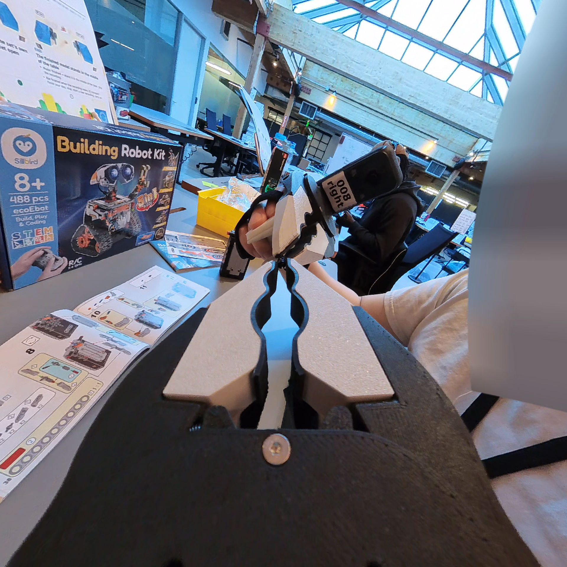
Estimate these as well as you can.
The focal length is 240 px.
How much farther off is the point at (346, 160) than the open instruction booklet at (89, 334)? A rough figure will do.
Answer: 135 inches farther.
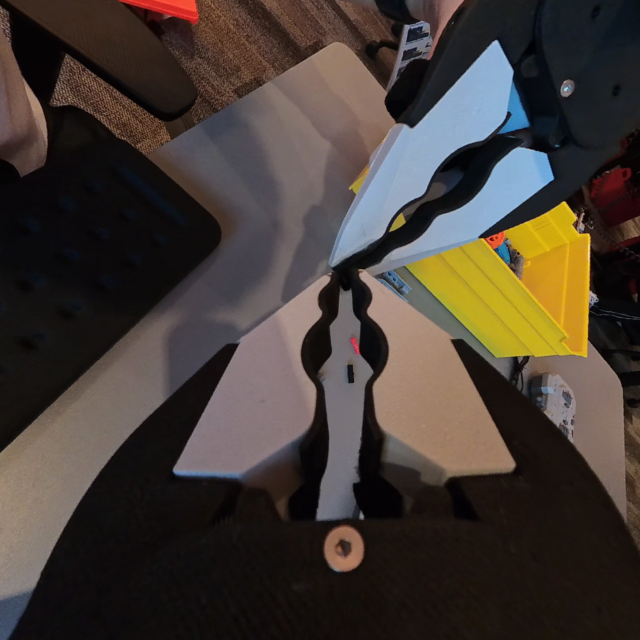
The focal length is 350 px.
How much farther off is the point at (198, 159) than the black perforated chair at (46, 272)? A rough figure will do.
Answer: 3 inches farther.
